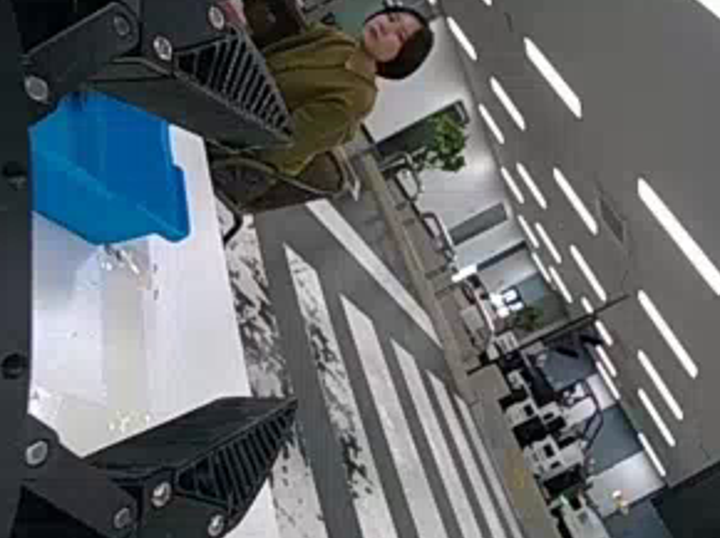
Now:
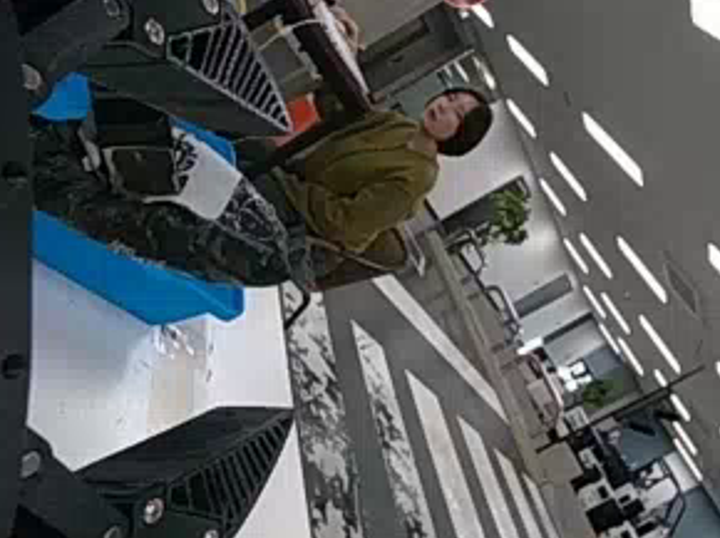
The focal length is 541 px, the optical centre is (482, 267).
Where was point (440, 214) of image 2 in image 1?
[375, 137]
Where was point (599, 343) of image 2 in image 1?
[531, 271]
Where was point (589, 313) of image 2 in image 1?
[523, 242]
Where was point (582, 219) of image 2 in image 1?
[519, 148]
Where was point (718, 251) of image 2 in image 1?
[647, 186]
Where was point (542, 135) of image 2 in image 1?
[482, 58]
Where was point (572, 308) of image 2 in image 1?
[506, 237]
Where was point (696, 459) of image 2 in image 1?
[615, 380]
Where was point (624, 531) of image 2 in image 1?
[546, 444]
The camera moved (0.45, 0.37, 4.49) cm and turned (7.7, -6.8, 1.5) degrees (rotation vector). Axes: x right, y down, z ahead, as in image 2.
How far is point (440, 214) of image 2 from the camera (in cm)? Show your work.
Same point in image 1: (375, 137)
Lens distortion: small
With the camera's turn undone = (375, 137) rotated by (-7.7, 6.8, -1.5) degrees = (440, 215)
Parallax in y = 215 - 214 = 1 px, too small to triangulate
Depth ≈ 774.7 cm
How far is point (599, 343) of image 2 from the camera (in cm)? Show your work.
Same point in image 1: (531, 271)
Lens distortion: small
With the camera's turn undone = (531, 271) rotated by (-7.7, 6.8, -1.5) degrees = (599, 343)
Parallax in x = 599 - 599 = 0 px, too small to triangulate
Depth ≈ 883.3 cm
